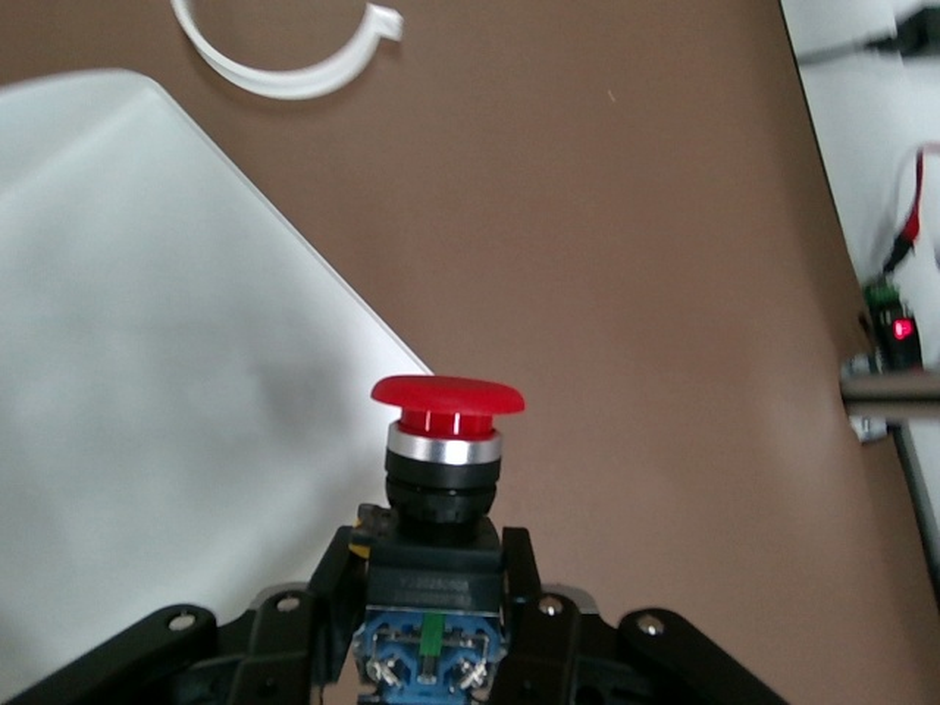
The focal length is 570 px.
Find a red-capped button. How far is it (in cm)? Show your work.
Location: (442, 407)
Opposite edges: (381, 402), (516, 412)
Span in the image = √((516 − 381)² + (412 − 402)²) = 135 px
True span ≈ 3.5 cm
Distance from the camera = focal length × true span / span in the image = 570 × 3.5 / 135 = 14.8 cm
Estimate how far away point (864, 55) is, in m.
0.560
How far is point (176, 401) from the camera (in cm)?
30.2
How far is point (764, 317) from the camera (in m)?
0.521
